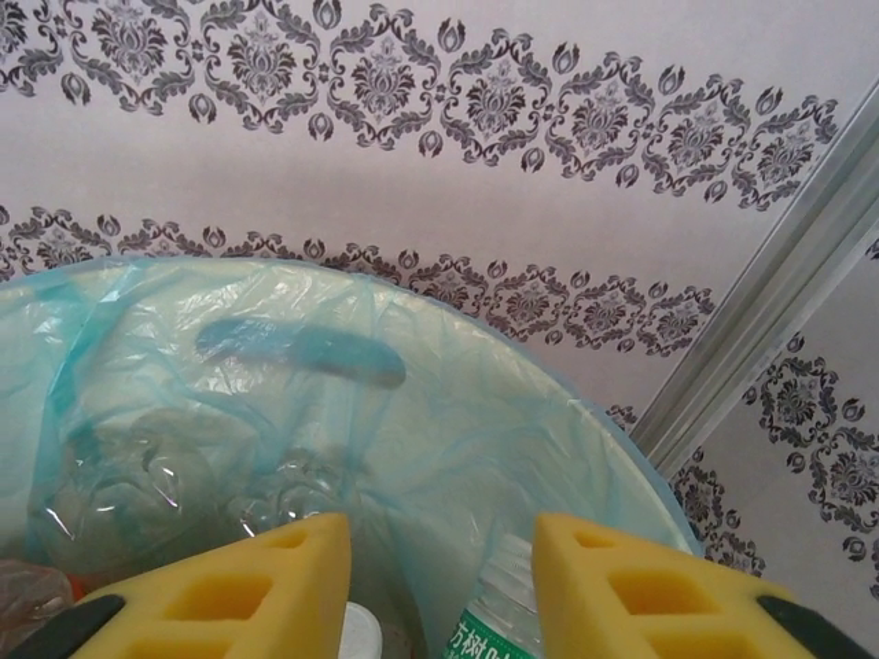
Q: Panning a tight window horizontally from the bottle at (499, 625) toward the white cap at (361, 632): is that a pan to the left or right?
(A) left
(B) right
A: A
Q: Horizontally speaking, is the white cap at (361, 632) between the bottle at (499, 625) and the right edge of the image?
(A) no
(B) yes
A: A
